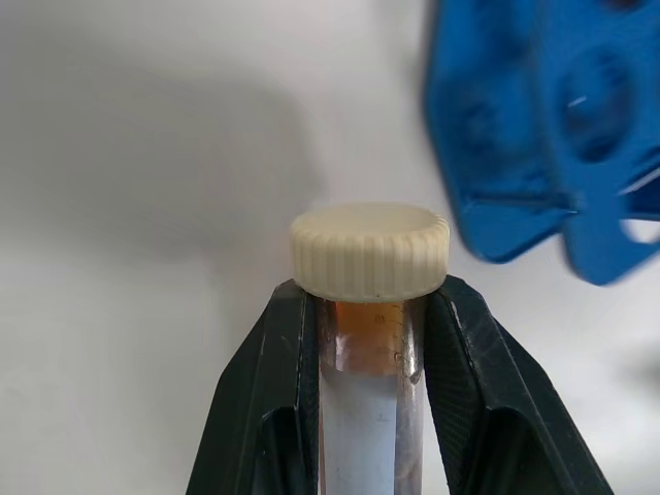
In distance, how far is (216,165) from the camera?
114mm

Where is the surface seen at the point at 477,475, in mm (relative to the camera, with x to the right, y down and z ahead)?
(24, 37, 64)

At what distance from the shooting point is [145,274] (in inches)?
4.41

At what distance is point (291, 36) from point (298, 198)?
47 mm

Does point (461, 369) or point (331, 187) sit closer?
point (461, 369)

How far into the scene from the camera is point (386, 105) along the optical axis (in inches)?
5.21

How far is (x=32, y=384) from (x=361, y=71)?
0.129 m

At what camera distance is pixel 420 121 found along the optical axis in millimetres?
138

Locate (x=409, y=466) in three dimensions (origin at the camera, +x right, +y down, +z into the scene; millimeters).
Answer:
(19, 51, 94)

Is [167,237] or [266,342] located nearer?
[266,342]

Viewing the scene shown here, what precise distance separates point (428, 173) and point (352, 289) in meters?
0.082

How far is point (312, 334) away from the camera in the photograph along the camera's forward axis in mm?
80

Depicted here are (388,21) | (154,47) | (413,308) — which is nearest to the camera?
(413,308)

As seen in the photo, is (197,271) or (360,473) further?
(197,271)

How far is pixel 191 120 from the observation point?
0.109 m

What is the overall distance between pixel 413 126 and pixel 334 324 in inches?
3.31

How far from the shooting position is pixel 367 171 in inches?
5.24

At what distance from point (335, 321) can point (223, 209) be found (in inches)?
2.12

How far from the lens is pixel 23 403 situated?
10.6 cm

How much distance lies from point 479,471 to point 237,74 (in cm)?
10.9

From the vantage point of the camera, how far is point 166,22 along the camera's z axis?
10.3cm

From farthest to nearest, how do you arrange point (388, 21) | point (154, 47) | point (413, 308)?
point (388, 21) > point (154, 47) > point (413, 308)

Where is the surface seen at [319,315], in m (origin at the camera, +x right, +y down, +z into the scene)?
(-0.002, 0.014, 0.084)
